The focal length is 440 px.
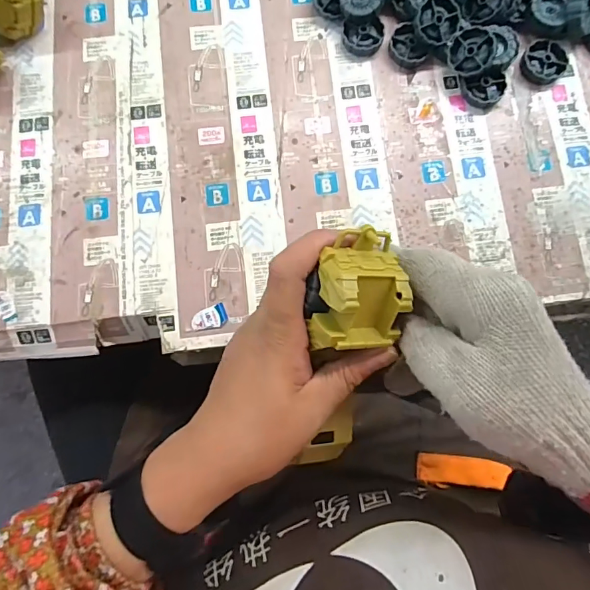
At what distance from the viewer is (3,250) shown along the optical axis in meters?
0.382

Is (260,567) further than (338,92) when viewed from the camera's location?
No

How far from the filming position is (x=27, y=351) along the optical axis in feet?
1.267

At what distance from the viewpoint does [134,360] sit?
46.8 cm

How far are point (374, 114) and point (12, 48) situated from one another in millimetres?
342

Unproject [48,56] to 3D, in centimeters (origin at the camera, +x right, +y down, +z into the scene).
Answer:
(-22.8, -22.2, 39.4)

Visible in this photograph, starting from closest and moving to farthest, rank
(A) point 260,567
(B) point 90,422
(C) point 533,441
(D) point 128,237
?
(C) point 533,441
(A) point 260,567
(D) point 128,237
(B) point 90,422

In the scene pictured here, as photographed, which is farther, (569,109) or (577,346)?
(577,346)

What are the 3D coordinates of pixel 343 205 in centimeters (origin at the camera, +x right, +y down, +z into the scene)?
(4.2, -7.8, 37.7)

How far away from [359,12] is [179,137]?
0.195 m

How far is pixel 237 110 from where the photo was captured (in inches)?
15.19

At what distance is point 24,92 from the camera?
1.289 ft

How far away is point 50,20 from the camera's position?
399mm

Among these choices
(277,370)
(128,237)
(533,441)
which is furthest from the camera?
(128,237)

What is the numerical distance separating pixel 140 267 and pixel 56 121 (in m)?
0.159

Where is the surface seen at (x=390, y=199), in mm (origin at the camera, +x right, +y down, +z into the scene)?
(83, -84, 377)

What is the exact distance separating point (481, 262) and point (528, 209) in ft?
0.213

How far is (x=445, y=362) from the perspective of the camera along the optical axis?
0.225m

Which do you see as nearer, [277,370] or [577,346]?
[277,370]

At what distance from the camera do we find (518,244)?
0.373 m

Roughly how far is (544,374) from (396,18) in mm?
345

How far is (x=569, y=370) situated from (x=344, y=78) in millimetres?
304

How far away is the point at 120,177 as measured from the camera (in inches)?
14.99
